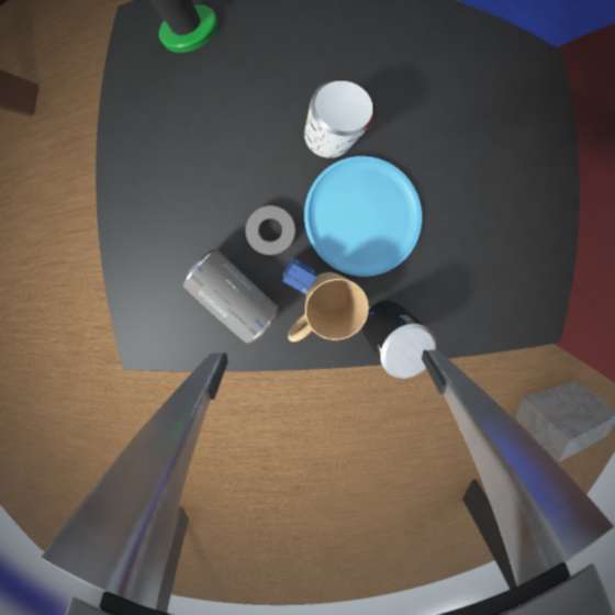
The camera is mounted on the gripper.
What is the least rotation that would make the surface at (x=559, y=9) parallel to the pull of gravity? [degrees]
0
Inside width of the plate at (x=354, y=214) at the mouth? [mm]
159
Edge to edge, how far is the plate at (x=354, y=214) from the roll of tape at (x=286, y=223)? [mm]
15
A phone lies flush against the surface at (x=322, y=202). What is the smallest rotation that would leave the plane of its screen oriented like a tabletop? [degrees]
2
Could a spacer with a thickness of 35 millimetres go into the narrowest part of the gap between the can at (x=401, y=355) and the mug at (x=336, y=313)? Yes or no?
No
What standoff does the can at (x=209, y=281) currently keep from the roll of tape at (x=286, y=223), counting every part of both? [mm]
35
